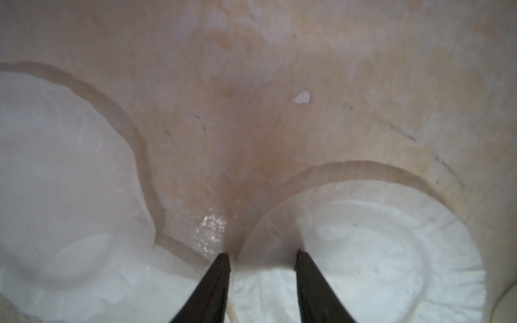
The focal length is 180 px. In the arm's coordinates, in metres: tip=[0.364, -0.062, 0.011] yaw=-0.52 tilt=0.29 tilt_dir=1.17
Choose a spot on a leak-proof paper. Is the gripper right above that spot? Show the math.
Leak-proof paper: at (377, 252)
Going straight down, the gripper lands at: (261, 262)
Error right in the picture ~ 0.058 m
Error up in the picture ~ 0.007 m
Picture right, in the arm's axes = (cos(yaw), sin(yaw)) = (cos(-0.52), sin(-0.52)) = (0.868, -0.497)
Picture up, in the arm's axes = (-sin(yaw), cos(yaw)) = (0.497, 0.868)
Move = error right * picture right + error up * picture up = 0.058 * (0.868, -0.497) + 0.007 * (0.497, 0.868) = (0.054, -0.023) m
Goal = tip + move = (0.364, -0.062) + (0.054, -0.023) = (0.418, -0.085) m
Length of the move = sqrt(0.054**2 + (-0.023)**2) = 0.059 m
Lined up (within 0.02 m)? 0.059 >= 0.02, so no
